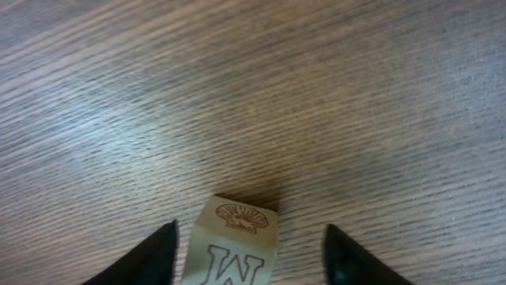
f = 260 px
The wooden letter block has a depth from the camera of 3 inches.
